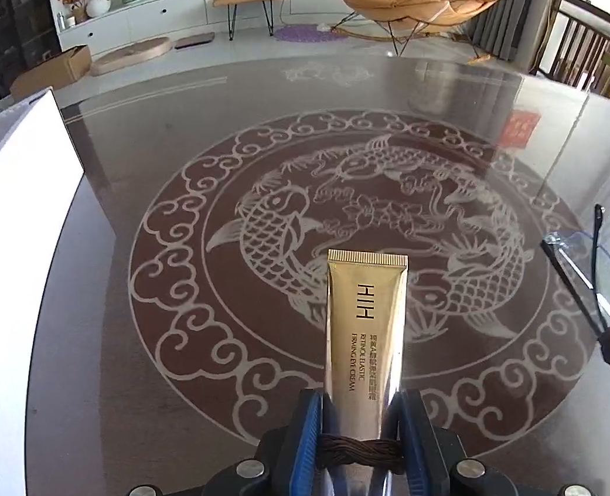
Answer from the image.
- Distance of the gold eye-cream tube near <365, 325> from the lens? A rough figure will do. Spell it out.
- twelve centimetres
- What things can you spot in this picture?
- A tube of cream held in a gripper, a round fish design on a shiny tabletop, a pair of glasses, a cardboard box and an orange chair are in view.
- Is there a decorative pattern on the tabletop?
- Yes, there is.
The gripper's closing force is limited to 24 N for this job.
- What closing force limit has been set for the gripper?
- The gripper's closing force is limited to 24 N.
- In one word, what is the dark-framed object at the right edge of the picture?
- Glasses
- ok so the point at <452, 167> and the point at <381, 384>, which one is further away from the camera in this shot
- the point at <452, 167>
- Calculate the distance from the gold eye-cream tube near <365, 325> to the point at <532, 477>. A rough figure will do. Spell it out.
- thirteen centimetres
